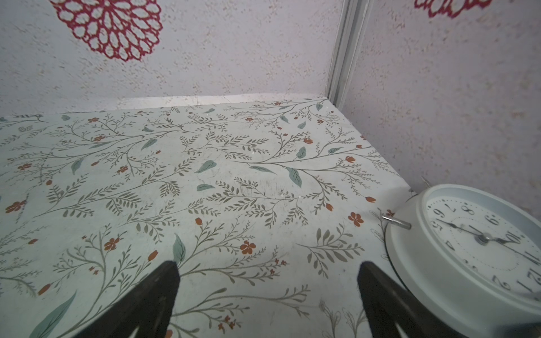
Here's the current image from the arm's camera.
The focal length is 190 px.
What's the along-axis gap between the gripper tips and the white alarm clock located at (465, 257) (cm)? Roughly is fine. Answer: 4
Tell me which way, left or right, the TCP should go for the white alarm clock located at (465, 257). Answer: right
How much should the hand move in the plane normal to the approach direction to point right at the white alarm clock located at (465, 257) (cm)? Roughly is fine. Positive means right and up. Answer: (15, -4)
